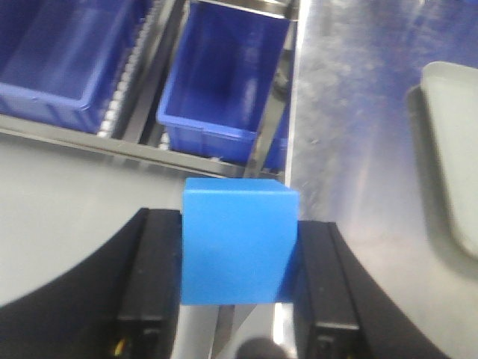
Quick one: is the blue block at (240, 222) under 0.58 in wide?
no

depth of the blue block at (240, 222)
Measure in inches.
roughly 4.1 in

